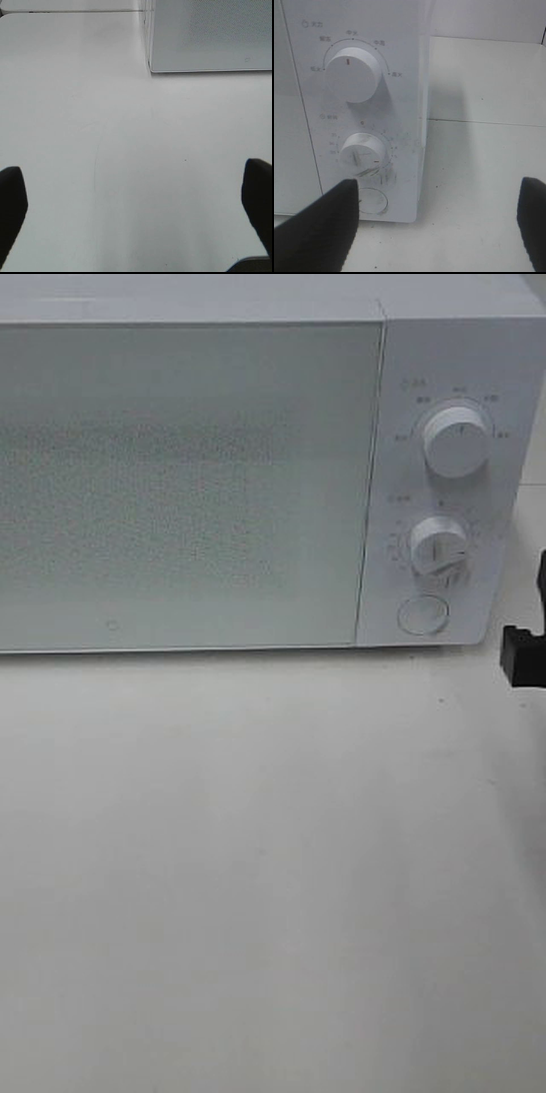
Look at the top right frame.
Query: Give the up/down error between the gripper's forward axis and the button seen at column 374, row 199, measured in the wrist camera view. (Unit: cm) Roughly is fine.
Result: down: 10 centimetres
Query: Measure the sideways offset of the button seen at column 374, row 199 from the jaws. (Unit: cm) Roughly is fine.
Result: left: 6 centimetres
